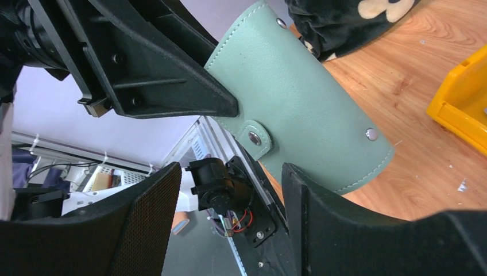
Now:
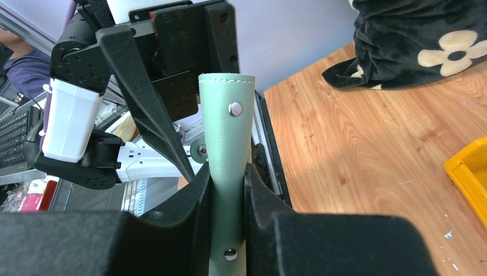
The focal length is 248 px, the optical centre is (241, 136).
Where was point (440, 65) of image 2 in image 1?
[384, 12]
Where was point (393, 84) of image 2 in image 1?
[347, 48]
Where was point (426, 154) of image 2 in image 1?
[405, 107]
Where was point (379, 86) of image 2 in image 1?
[333, 55]
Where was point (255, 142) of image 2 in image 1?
[231, 156]
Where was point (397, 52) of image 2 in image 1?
[336, 13]
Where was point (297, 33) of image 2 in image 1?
hidden
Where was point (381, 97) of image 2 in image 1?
[339, 66]
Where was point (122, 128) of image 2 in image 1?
[94, 188]
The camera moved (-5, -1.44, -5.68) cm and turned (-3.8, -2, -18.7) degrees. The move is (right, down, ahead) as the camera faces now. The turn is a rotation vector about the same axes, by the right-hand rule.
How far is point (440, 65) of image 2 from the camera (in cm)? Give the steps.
Match in image 1: (384, 12)
Lens distortion: small
Corrected for the turn = (384, 12) rotated by (3.8, 2, 18.7) degrees = (437, 45)
Disparity in y = 45 − 65 = -20 px
Pixels from centre = 45 − 136 = -91 px
Depth = (focal length × move down − pixels from centre × move ahead) / disparity = (248 × (-1.44) − (-91) × (-5.68)) / (-20) = (-357.12 − 516.88) / (-20) = -874 / (-20) = 43.7 cm
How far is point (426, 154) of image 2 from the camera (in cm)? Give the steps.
Match in image 1: (405, 107)
Lens distortion: small
Corrected for the turn = (405, 107) rotated by (3.8, 2, 18.7) degrees = (421, 147)
Disparity in y = 147 − 154 = -7 px, too small to triangulate
Depth by eye ≈ 42.5 cm
